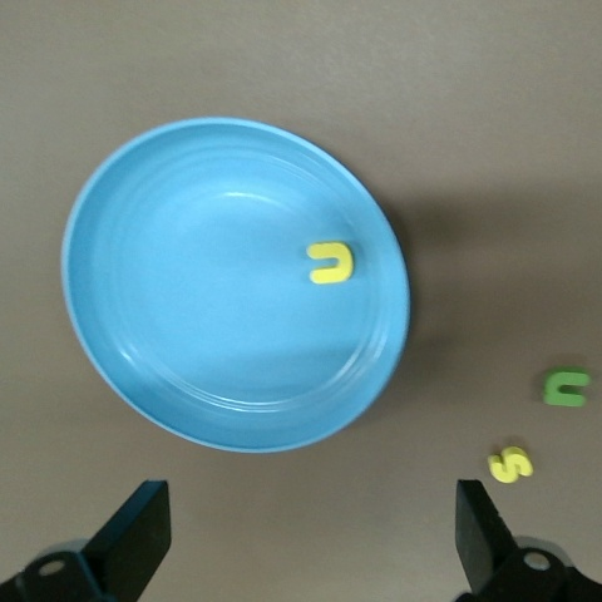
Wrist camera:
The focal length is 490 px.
In this image, is the blue plate @ 167,251 narrower than 30 centimeters?
Answer:
Yep
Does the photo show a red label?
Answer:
Nope
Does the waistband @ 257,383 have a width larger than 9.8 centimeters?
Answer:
I don't see the waistband anywhere in the frame.
